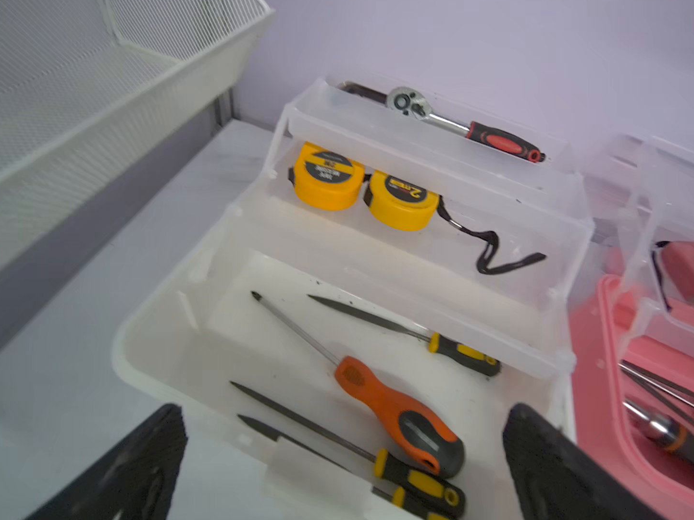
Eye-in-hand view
forward distance from the fingertips along the gripper's pointing direction to the white toolbox at pixel x=200, y=338: 13.3 cm
the white toolbox at pixel x=200, y=338 side relative to gripper (left/right): left
the pink toolbox at pixel x=665, y=482 offset left or right of the gripper: 18.2 cm to the right
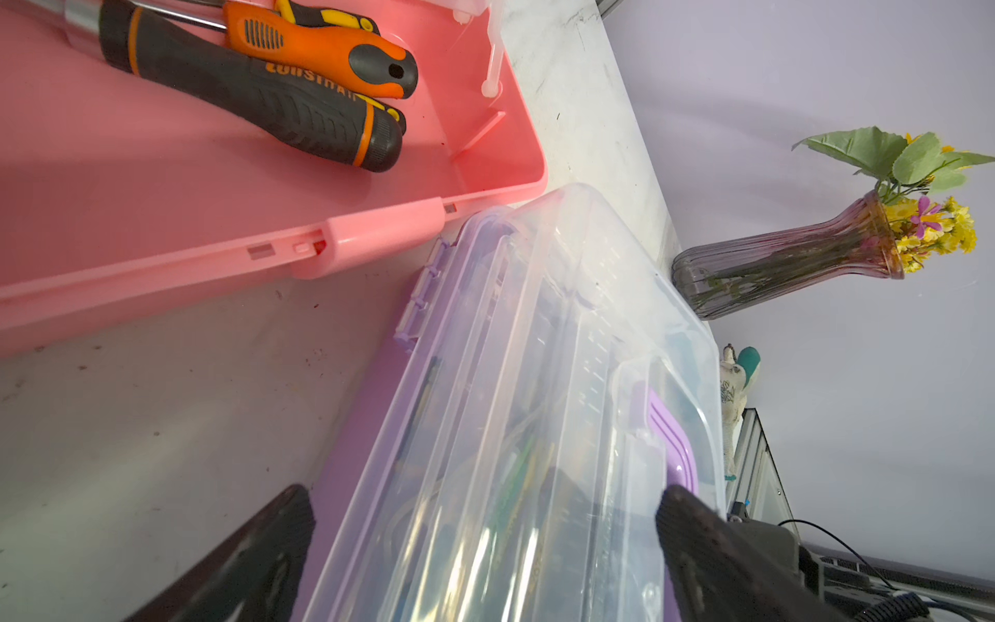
forward distance from the fingertips along the gripper's pointing direction to the black ridged rubber grip at pixel x=309, y=111: 12.4 cm
the black ridged rubber grip at pixel x=309, y=111 side relative to gripper (left/right): left
the pink toolbox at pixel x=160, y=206 offset left or right of the gripper: 13.8 cm to the left
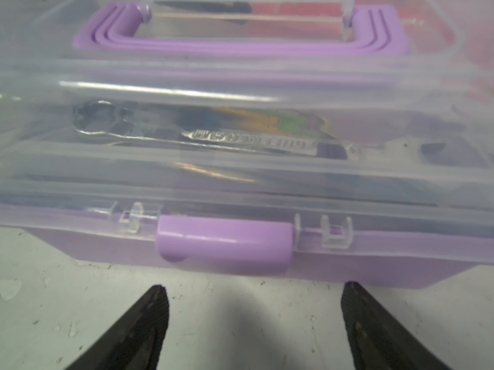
the purple handle at pixel x=239, y=246 offset left or right of the gripper: 0.5 cm to the left
